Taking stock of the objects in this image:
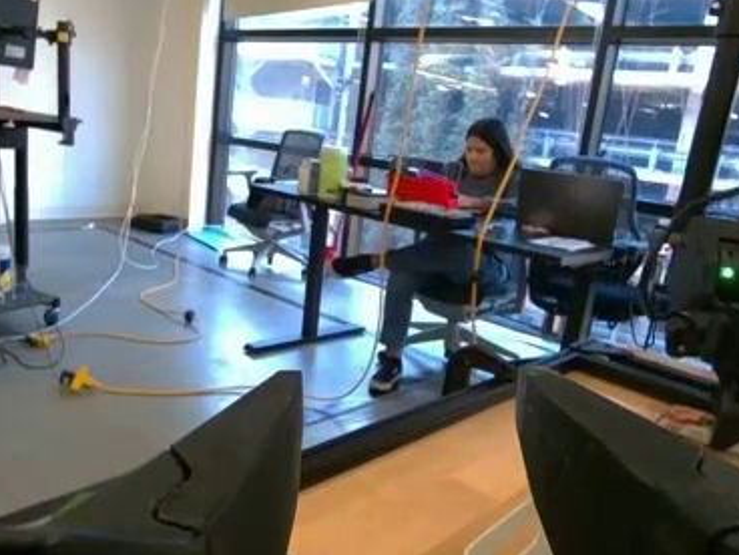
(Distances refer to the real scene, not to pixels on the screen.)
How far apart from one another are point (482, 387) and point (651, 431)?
24.26 inches

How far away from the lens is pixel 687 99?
10.527 feet

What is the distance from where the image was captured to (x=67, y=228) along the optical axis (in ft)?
15.525

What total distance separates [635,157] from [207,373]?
2360 millimetres

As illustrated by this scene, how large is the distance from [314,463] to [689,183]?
0.896m

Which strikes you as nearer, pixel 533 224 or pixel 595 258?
pixel 595 258

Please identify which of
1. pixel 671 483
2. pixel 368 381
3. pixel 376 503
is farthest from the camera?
pixel 368 381

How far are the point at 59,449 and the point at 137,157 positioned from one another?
130.12 inches

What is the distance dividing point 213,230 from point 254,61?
4.300 feet

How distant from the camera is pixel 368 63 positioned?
412.2 centimetres

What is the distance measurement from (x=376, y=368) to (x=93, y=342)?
4.205 ft

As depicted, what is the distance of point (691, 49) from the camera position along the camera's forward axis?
10.410 feet

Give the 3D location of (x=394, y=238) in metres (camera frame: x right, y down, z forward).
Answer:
(0.099, -0.161, 2.685)

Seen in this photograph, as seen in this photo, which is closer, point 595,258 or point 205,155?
point 595,258

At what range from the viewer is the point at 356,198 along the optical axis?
247.6cm

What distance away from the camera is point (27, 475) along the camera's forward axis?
1860mm

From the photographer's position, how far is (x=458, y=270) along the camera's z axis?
2.406 metres

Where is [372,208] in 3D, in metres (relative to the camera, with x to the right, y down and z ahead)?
(0.007, -0.255, 2.407)

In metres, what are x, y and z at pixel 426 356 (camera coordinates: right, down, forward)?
(0.264, 0.372, 3.071)

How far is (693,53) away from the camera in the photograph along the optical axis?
3.170m

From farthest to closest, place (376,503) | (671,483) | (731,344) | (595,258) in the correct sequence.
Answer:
(595,258) → (731,344) → (376,503) → (671,483)

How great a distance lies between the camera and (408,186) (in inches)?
97.91

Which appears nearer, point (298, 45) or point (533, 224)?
point (533, 224)
